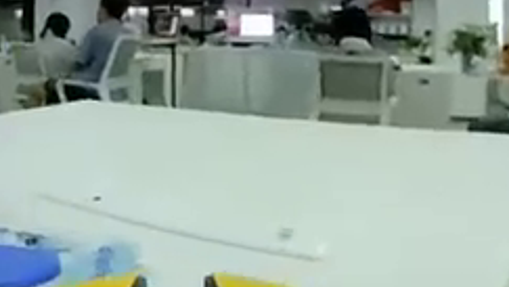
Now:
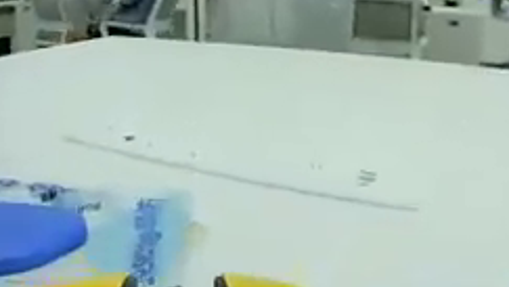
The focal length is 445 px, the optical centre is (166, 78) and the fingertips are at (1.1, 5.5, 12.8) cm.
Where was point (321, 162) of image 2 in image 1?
[261, 221]
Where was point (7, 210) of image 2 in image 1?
out of view
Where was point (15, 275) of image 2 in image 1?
out of view
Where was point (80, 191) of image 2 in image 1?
[56, 239]
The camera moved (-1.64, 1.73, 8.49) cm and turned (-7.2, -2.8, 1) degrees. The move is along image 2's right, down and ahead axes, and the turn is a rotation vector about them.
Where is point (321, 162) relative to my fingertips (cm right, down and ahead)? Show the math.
Same point in image 1: (261, 221)
Lens distortion: too large to triangulate
Estimated depth ≈ 33.2 cm
Right of the camera ≈ 12.2 cm
Down from the camera ≈ 6.6 cm
Offset = (right, down, depth) − fingertips = (12.2, 6.6, 33.2) − (1.1, 5.5, 12.8) = (11.1, 1.1, 20.4) cm
Between the fingers? no
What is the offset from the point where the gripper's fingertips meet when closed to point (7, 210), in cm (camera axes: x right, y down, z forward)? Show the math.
Same point in image 1: out of view, so can't triangulate
Estimated depth ≈ 22.4 cm
Right of the camera ≈ -8.7 cm
Down from the camera ≈ 7.2 cm
Offset = (right, down, depth) − fingertips = (-8.7, 7.2, 22.4) − (1.1, 5.5, 12.8) = (-9.8, 1.7, 9.6) cm
Between the fingers? no
